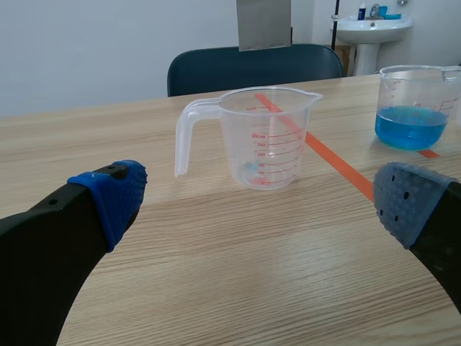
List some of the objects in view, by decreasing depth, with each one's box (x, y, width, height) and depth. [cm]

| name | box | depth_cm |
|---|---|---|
| dark blue bottle | [358, 1, 8, 19] | 221.8 |
| white pedestal sink | [337, 14, 77, 62] | 200.5 |
| dark blue chair | [168, 44, 175, 53] | 67.5 |
| clear plastic measuring cup | [375, 66, 86, 84] | 31.9 |
| clear plastic measuring cup | [175, 87, 147, 103] | 23.9 |

